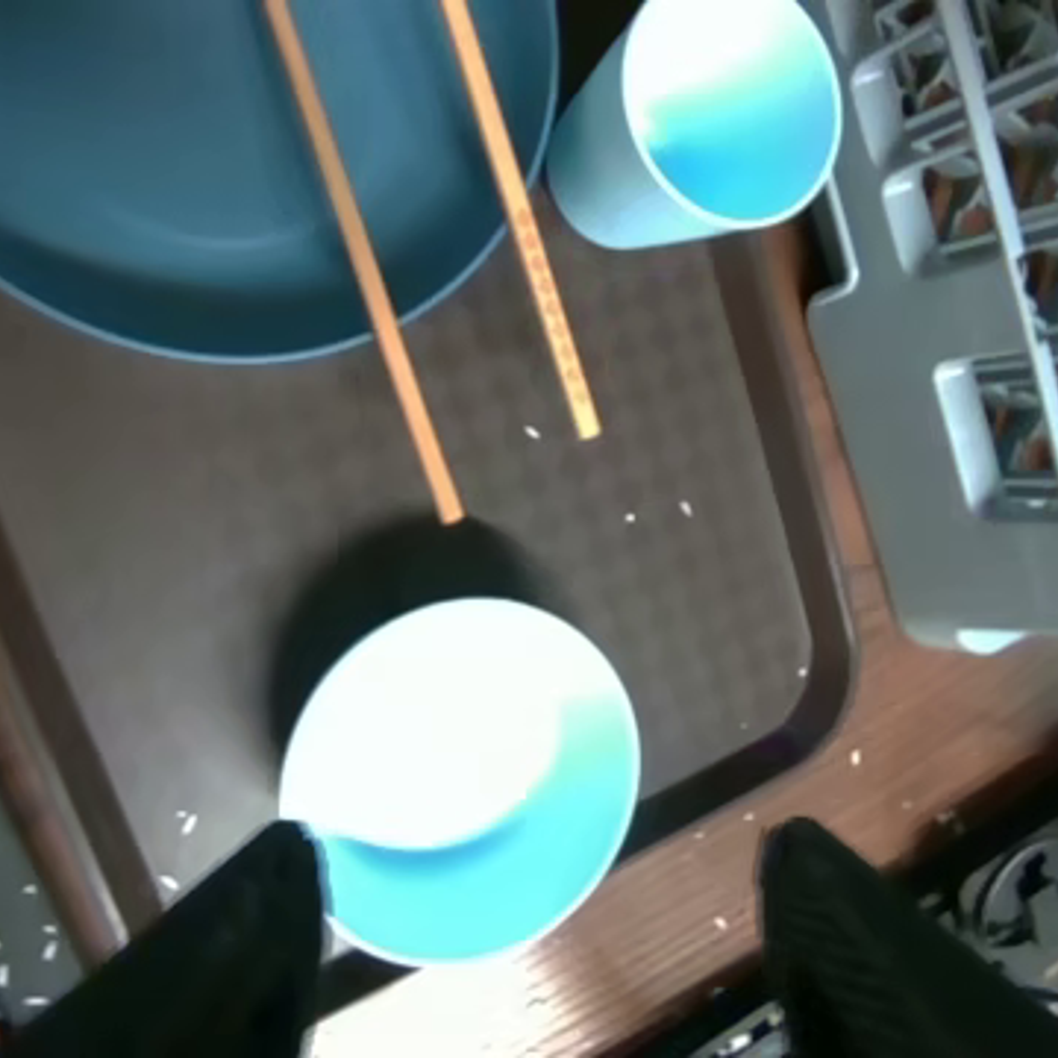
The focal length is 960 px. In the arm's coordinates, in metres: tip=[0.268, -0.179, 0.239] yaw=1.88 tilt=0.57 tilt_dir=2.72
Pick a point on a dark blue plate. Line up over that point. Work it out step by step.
Dark blue plate: pixel (77, 130)
Going straight down, the gripper lands at: (244, 601)
Error right in the picture ≈ -0.050 m
Error up in the picture ≈ 0.147 m
Picture right, in the arm's axes = (cos(yaw), sin(yaw)) = (cos(1.88), sin(1.88)) = (-0.304, 0.953)
Picture up, in the arm's axes = (-sin(yaw), cos(yaw)) = (-0.953, -0.304)
Move = error right × picture right + error up × picture up = -0.050 × (-0.304, 0.953) + 0.147 × (-0.953, -0.304) = (-0.125, -0.092) m
Goal = tip + move = (0.268, -0.179) + (-0.125, -0.092) = (0.143, -0.271) m
Distance to move = √((-0.125)² + (-0.092)²) = 0.155 m
Lined up before moving (within 0.02 m)? 0.155 ≥ 0.02, so no
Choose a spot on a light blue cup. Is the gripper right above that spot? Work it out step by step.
Light blue cup: pixel (697, 127)
Going straight down, the gripper lands at: (244, 601)
Error right in the picture ≈ 0.148 m
Error up in the picture ≈ 0.165 m
Picture right, in the arm's axes = (cos(yaw), sin(yaw)) = (cos(1.88), sin(1.88)) = (-0.304, 0.953)
Picture up, in the arm's axes = (-sin(yaw), cos(yaw)) = (-0.953, -0.304)
Move = error right × picture right + error up × picture up = 0.148 × (-0.304, 0.953) + 0.165 × (-0.953, -0.304) = (-0.202, 0.091) m
Goal = tip + move = (0.268, -0.179) + (-0.202, 0.091) = (0.066, -0.088) m
Distance to move = √((-0.202)² + 0.091²) = 0.222 m
Lined up (within 0.02 m)? 0.222 ≥ 0.02, so no
